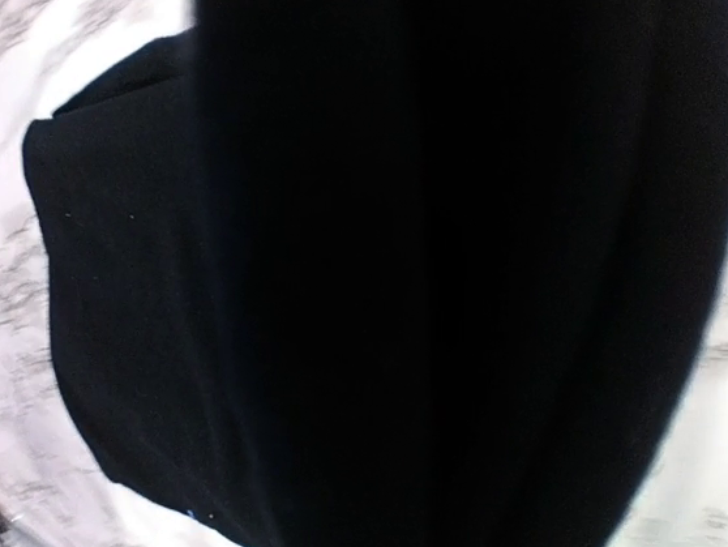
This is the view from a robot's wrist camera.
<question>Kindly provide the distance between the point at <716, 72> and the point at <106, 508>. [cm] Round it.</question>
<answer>46 centimetres.</answer>
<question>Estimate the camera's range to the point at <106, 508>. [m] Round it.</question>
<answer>0.29 metres.</answer>
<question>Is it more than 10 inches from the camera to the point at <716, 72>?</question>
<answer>No.</answer>
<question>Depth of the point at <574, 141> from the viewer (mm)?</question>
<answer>139 millimetres.</answer>
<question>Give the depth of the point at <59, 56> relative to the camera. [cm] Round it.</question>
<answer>20 centimetres.</answer>
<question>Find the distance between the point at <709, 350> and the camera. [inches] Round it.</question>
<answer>5 inches.</answer>
